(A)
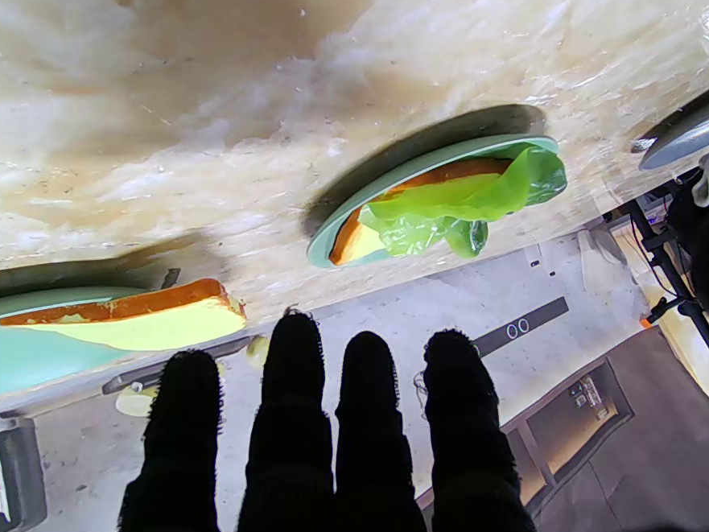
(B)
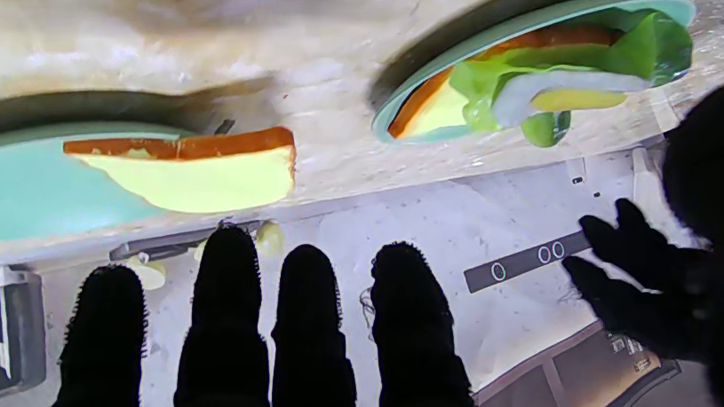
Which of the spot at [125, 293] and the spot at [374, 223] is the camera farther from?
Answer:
the spot at [374, 223]
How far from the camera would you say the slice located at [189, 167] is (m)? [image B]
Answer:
~0.229 meters
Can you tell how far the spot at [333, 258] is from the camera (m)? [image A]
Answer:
~0.327 meters
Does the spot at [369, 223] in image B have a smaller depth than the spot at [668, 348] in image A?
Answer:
yes
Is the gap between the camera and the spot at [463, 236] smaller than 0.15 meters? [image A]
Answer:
no
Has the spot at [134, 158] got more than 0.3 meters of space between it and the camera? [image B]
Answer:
no
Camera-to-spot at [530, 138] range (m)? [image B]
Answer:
~0.336 meters
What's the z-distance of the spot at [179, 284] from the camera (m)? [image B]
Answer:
~0.533 meters
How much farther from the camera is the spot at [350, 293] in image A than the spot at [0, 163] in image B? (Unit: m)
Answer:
0.428 meters
